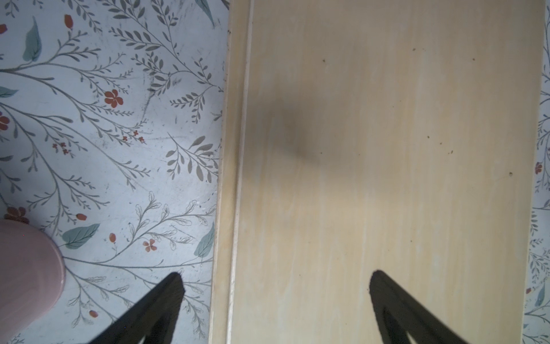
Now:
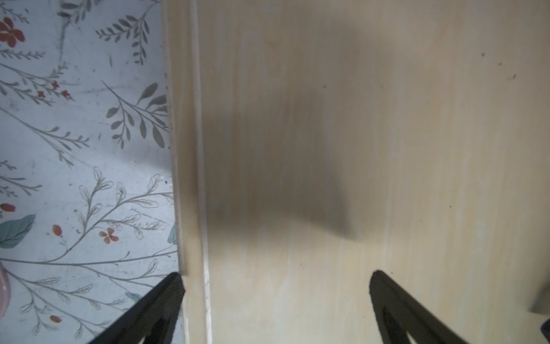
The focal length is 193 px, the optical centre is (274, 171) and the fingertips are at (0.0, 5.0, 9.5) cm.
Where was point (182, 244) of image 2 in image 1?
[216, 253]
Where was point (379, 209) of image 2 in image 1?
[358, 240]
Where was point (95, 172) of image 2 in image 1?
[150, 195]
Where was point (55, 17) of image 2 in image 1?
[146, 91]
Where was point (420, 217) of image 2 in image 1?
[389, 248]
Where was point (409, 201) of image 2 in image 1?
[380, 235]
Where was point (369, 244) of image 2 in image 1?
[350, 264]
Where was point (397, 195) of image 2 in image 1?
[371, 230]
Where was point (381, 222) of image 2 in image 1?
[359, 248]
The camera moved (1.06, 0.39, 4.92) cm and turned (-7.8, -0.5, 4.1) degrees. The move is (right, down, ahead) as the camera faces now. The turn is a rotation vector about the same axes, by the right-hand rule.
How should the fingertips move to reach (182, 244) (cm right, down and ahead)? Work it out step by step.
Same point in image 1: (216, 253)
Lens distortion: small
Without the rotation = (216, 253) rotated by (7.8, 0.5, -4.1) degrees = (225, 227)
Parallax in x = 225 - 182 = 43 px
Pixels from centre = 225 - 274 = -49 px
Depth = (focal length × move right - pixels from centre × move ahead) / parallax = (193 × 1.06 - (-49) × 4.92) / 43 = (204.58 - (-241.08)) / 43 = 445.66 / 43 = 10.4 cm
Right of the camera ≈ -5.0 cm
Down from the camera ≈ 3.7 cm
Offset = (right, down, depth) - fingertips = (-5.0, 3.7, 10.4) - (0.0, 5.0, 9.5) = (-5.0, -1.3, 0.9) cm
If I closed now, would that point be between the fingertips? no
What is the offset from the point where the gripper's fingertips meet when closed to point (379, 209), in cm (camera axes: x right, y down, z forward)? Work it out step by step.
Same point in image 1: (358, 240)
Lens distortion: small
Without the rotation = (358, 240) rotated by (7.8, 0.5, -4.1) degrees = (361, 206)
Parallax in x = 361 - 379 = -18 px
Pixels from centre = 361 - 274 = 87 px
Depth = (focal length × move right - pixels from centre × move ahead) / parallax = (193 × 1.06 - 87 × 4.92) / (-18) = (204.58 - 428.04) / (-18) = -223.46 / (-18) = 12.4 cm
Right of the camera = (x - centre x) × depth / focal length = (379 - 274) × 12.4 / 193 = 6.7 cm
Down from the camera = (y - centre y) × depth / focal length = (209 - 171) × 12.4 / 193 = 2.4 cm
Offset = (right, down, depth) - fingertips = (6.7, 2.4, 12.4) - (0.0, 5.0, 9.5) = (6.7, -2.6, 2.9) cm
If I closed now, would that point be between the fingertips? no
